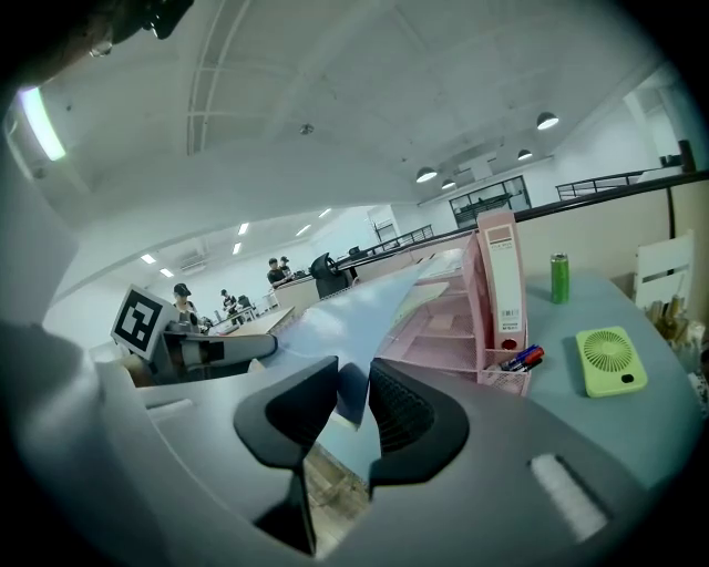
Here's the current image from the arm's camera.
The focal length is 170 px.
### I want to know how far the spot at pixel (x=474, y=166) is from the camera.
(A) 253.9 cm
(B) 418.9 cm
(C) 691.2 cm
B

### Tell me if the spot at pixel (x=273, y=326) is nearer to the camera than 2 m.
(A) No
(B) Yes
B

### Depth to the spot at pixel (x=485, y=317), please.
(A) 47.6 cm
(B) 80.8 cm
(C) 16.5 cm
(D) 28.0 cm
D

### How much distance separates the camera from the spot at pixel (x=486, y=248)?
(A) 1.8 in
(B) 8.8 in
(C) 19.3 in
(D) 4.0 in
B

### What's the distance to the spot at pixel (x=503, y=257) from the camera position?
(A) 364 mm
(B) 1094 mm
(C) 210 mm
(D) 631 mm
C

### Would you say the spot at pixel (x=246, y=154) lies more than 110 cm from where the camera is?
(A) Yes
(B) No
A

